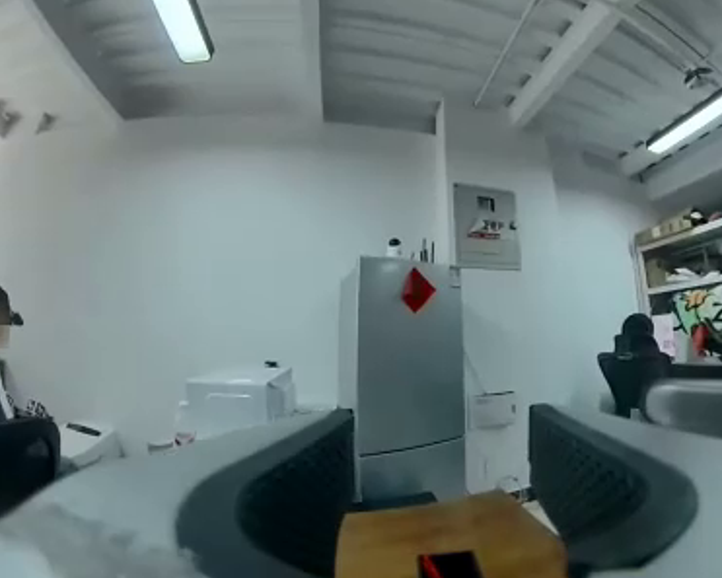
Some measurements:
Along the viewing direction, how far away is pixel (487,49)?
1.35 m.
Estimate depth: pixel (195,170).
1.91 m.
Of pixel (691,197) and pixel (349,329), which lies nearer to the camera?
Pixel (349,329).
does the camera sit more than 0.8 m from pixel (438,485)
Yes.
What depth does the camera see pixel (469,287) at?
1.65 m.
Estimate how far from the lens pixel (594,30) is.
0.84 m.
